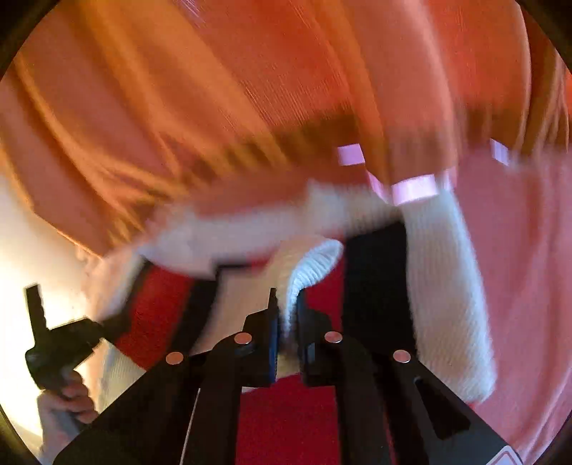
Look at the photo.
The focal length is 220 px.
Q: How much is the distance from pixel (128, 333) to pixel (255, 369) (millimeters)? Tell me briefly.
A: About 293 millimeters apart.
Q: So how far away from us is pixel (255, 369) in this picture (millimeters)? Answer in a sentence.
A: That's 68 millimeters.
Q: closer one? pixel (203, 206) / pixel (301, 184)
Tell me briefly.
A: Pixel (301, 184), I think.
